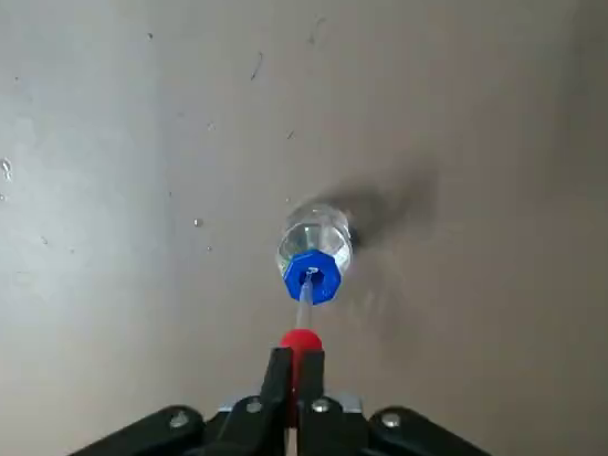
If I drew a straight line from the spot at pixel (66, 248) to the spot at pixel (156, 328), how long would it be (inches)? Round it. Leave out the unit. 4
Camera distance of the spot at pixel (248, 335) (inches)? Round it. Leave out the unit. 16
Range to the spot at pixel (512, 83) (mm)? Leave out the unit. 332
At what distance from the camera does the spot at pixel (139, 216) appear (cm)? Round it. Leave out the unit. 38
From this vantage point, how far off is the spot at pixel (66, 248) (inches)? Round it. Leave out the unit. 15
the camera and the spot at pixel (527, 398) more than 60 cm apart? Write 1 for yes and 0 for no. 0
